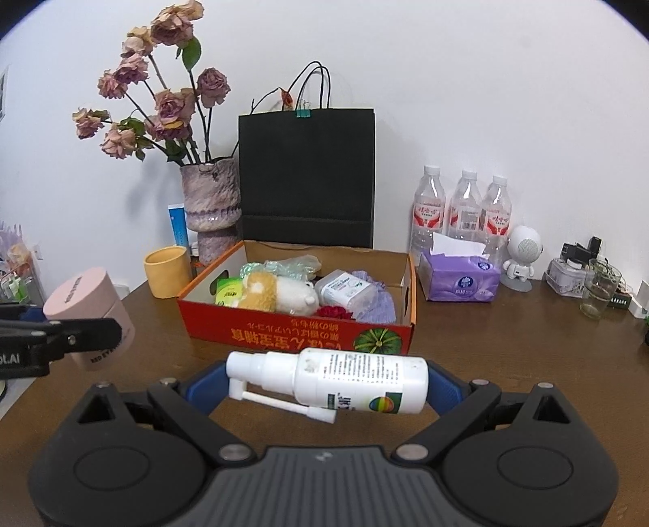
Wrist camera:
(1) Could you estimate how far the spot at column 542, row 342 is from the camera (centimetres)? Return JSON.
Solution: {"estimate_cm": 40.1}
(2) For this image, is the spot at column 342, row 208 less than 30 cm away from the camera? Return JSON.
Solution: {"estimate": false}
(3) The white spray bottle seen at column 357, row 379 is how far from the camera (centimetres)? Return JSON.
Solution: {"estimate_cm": 11.9}
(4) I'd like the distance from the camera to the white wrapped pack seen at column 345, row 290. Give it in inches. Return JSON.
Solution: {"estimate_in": 18.1}
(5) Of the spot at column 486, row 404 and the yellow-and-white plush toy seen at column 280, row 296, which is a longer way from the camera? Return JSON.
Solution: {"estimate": "yellow-and-white plush toy seen at column 280, row 296"}
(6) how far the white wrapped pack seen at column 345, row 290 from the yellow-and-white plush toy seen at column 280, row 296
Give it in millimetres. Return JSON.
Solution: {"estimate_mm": 98}
